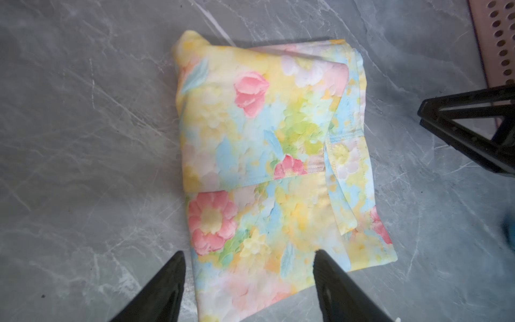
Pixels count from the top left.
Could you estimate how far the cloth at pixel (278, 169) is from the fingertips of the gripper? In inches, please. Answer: About 3.5in.
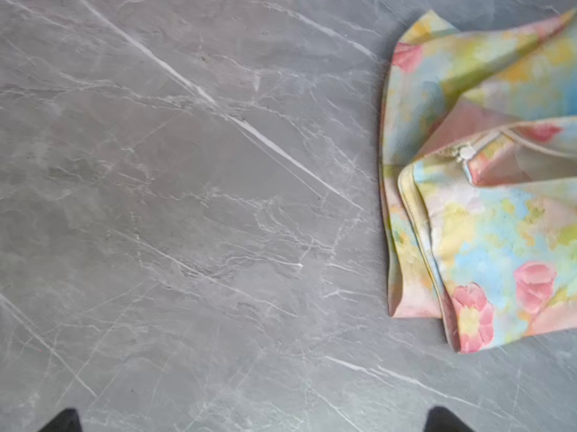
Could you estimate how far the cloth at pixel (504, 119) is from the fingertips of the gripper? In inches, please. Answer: About 10.8in.
